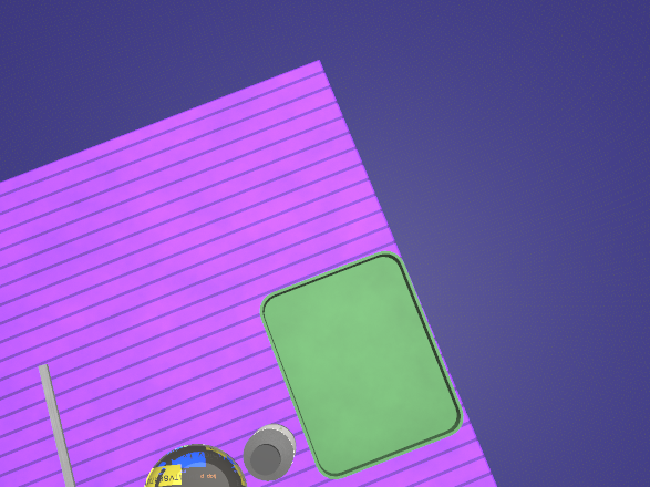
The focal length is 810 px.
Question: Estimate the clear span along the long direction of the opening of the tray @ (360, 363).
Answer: approx. 22 centimeters

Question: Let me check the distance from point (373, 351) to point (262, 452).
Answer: approx. 21 centimeters

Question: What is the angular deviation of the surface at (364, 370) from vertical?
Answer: approx. 90 degrees

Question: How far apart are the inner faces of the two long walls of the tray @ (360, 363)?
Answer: approx. 17 centimeters

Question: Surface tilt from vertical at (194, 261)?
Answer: approx. 90 degrees

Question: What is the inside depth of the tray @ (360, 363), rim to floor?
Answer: approx. 3 centimeters

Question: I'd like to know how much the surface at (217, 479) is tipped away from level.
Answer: approx. 0 degrees

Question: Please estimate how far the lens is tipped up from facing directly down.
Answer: approx. 9 degrees

